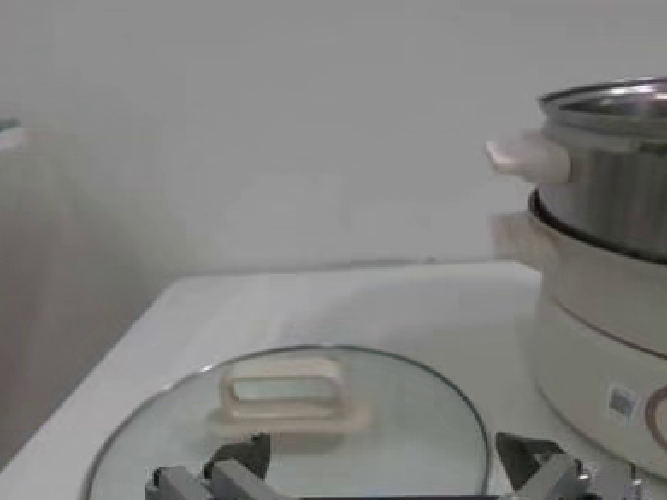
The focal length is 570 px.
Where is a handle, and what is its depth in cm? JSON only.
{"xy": [527, 156], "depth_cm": 35.2}
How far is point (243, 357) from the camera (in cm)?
55.9
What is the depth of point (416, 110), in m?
0.662
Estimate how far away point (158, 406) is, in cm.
49.2
